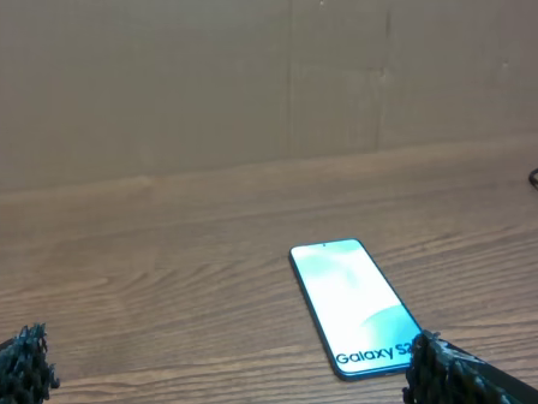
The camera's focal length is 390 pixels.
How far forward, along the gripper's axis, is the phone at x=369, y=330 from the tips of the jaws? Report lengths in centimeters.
16.4cm
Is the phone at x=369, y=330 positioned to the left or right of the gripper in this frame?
Right
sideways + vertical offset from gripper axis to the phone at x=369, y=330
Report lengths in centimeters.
Right 10.7cm, down 14.1cm
